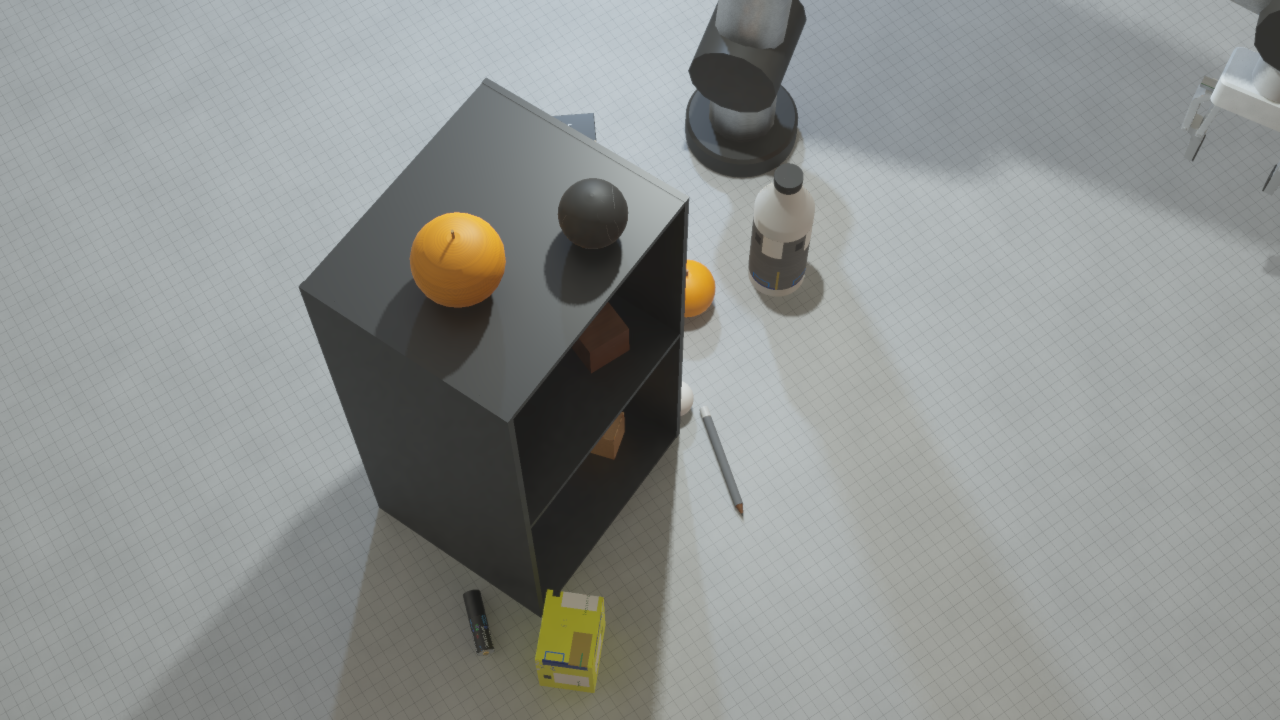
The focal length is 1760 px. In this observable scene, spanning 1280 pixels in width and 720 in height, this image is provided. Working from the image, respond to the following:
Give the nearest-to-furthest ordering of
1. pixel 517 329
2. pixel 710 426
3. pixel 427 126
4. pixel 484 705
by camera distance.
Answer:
pixel 517 329, pixel 484 705, pixel 710 426, pixel 427 126

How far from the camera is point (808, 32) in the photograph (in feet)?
6.922

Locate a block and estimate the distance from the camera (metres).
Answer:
(602,339), 1.605 metres

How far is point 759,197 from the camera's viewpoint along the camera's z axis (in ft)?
6.016

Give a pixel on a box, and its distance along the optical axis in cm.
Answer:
(570, 641), 168.1 cm

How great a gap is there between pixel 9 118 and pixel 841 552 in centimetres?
109.0

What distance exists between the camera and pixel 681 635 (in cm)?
177.4

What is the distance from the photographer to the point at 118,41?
2.108 metres

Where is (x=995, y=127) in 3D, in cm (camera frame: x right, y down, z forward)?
(41.4, -27.1, 204.8)

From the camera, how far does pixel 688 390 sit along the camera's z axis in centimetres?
185.9

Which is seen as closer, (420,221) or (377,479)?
(420,221)

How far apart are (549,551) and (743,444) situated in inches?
9.34

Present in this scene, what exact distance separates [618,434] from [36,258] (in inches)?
27.46

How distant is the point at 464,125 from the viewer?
1482 millimetres

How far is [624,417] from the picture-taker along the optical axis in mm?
1876

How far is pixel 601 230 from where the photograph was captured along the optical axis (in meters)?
1.387

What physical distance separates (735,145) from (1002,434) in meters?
0.444

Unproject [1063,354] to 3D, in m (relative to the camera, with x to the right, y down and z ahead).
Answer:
(0.461, -0.006, 1.915)

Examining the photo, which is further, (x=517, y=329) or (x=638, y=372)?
(x=638, y=372)
